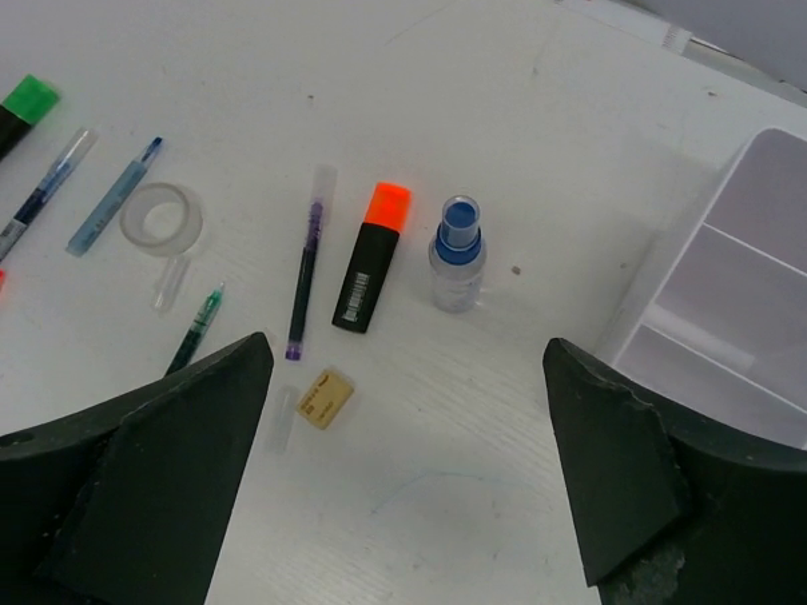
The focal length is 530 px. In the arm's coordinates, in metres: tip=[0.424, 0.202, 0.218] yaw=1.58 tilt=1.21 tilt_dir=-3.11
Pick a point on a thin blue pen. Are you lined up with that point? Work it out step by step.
Thin blue pen: at (111, 203)
Spot straight below the gripper: (431, 414)
Offset right in the image ≈ -0.234 m
Offset up in the image ≈ 0.147 m
Image right, in the arm's axes = (cos(yaw), sin(yaw)) = (cos(1.58), sin(1.58)) = (-0.009, 1.000)
Image up, in the arm's axes = (-sin(yaw), cos(yaw)) = (-1.000, -0.009)
Move = offset right × image right + offset up × image up = -0.234 × (-0.009, 1.000) + 0.147 × (-1.000, -0.009) = (-0.145, -0.235) m
Goal = tip + move = (0.424, 0.202) + (-0.145, -0.235) = (0.279, -0.033) m
Length of the move = √((-0.145)² + (-0.235)²) = 0.276 m
Lined up (within 0.02 m)? 0.276 ≥ 0.02, so no
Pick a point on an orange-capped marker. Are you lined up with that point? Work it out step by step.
Orange-capped marker: at (378, 237)
Spot straight below the gripper: (431, 414)
Offset right in the image ≈ -0.035 m
Offset up in the image ≈ 0.115 m
Image right, in the arm's axes = (cos(yaw), sin(yaw)) = (cos(1.58), sin(1.58)) = (-0.009, 1.000)
Image up, in the arm's axes = (-sin(yaw), cos(yaw)) = (-1.000, -0.009)
Move = offset right × image right + offset up × image up = -0.035 × (-0.009, 1.000) + 0.115 × (-1.000, -0.009) = (-0.115, -0.036) m
Goal = tip + move = (0.424, 0.202) + (-0.115, -0.036) = (0.309, 0.166) m
Length of the move = √((-0.115)² + (-0.036)²) = 0.121 m
Lined up (within 0.02 m)? 0.121 ≥ 0.02, so no
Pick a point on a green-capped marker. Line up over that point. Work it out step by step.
Green-capped marker: at (34, 98)
Spot straight below the gripper: (431, 414)
Offset right in the image ≈ -0.307 m
Offset up in the image ≈ 0.233 m
Image right, in the arm's axes = (cos(yaw), sin(yaw)) = (cos(1.58), sin(1.58)) = (-0.009, 1.000)
Image up, in the arm's axes = (-sin(yaw), cos(yaw)) = (-1.000, -0.009)
Move = offset right × image right + offset up × image up = -0.307 × (-0.009, 1.000) + 0.233 × (-1.000, -0.009) = (-0.230, -0.309) m
Goal = tip + move = (0.424, 0.202) + (-0.230, -0.309) = (0.194, -0.107) m
Length of the move = √((-0.230)² + (-0.309)²) = 0.385 m
Already lined up (within 0.02 m)? 0.385 ≥ 0.02, so no
